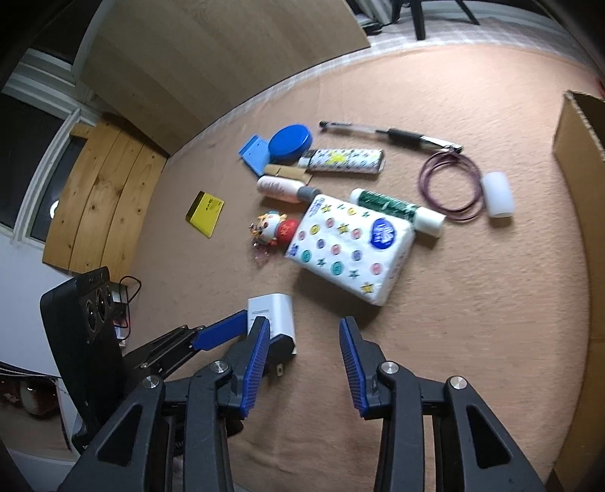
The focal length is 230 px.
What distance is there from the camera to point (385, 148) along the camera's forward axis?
0.579ft

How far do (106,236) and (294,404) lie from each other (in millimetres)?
577

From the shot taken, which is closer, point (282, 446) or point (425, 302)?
point (425, 302)

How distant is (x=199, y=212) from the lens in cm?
31.4

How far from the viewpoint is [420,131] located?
161 millimetres

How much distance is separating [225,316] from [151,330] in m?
0.218

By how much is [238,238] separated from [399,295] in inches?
7.02

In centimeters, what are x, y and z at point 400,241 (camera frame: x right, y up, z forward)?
(5.6, 1.2, 12.8)

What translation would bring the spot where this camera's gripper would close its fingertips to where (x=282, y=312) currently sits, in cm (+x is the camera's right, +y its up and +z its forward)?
(-1.7, 0.0, 3.8)

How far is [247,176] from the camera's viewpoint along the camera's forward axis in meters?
0.272

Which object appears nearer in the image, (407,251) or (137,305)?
(407,251)

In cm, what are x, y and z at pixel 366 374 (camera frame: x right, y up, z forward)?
(2.2, -4.0, 7.4)

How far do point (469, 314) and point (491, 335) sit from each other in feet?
0.071

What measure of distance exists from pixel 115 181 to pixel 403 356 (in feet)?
2.272

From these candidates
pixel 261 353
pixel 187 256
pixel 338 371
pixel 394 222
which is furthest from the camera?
pixel 187 256

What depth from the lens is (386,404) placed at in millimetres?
62

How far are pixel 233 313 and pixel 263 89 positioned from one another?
0.384m

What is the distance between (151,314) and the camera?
1.124 feet

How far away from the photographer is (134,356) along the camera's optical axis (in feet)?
0.467

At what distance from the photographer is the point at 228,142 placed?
33.5cm

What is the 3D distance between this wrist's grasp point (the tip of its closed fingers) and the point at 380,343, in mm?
55

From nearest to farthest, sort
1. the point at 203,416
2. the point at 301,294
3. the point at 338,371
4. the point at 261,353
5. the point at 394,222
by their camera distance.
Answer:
1. the point at 203,416
2. the point at 261,353
3. the point at 394,222
4. the point at 338,371
5. the point at 301,294

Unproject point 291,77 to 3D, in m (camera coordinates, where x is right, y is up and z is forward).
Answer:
(-0.021, 0.313, 0.306)

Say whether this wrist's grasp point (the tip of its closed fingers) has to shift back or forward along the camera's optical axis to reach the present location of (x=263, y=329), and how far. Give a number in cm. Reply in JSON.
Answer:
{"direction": "back", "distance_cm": 2.4}

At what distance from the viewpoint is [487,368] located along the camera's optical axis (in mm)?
99

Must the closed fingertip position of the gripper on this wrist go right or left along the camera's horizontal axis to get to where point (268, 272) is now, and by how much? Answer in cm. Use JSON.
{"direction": "left", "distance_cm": 3.3}
